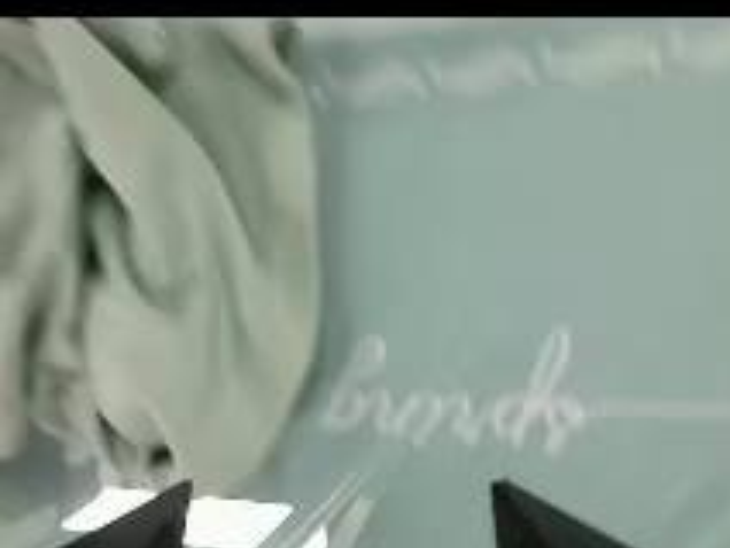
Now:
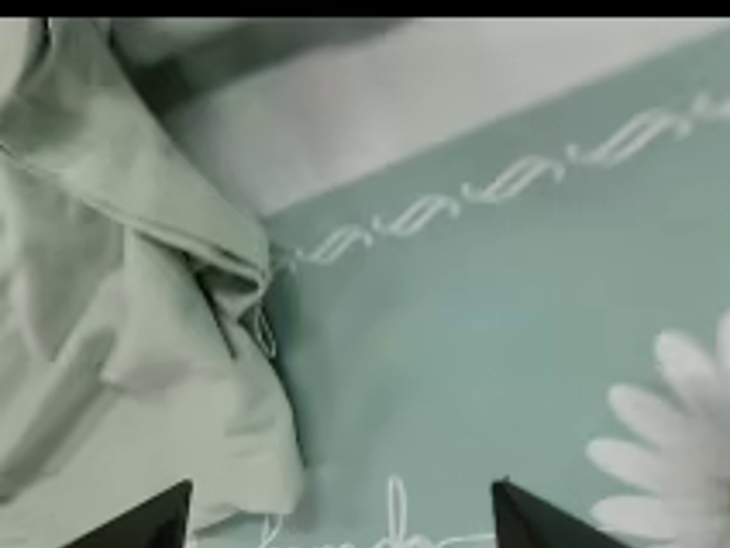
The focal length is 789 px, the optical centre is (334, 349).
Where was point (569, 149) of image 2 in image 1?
out of view
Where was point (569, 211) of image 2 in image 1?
out of view
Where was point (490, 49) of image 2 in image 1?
out of view
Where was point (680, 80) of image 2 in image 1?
out of view
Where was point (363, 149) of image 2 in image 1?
out of view
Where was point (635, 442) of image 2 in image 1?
out of view
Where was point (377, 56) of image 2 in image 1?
out of view
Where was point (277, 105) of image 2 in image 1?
out of view
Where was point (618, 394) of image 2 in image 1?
out of view
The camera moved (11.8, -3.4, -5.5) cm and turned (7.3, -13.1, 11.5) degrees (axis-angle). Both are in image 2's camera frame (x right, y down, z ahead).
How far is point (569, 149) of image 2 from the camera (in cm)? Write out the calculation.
Same point in image 1: out of view, so can't triangulate
Estimated depth ≈ 22.9 cm
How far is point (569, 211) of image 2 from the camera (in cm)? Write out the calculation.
Same point in image 1: out of view, so can't triangulate
Estimated depth ≈ 23.3 cm
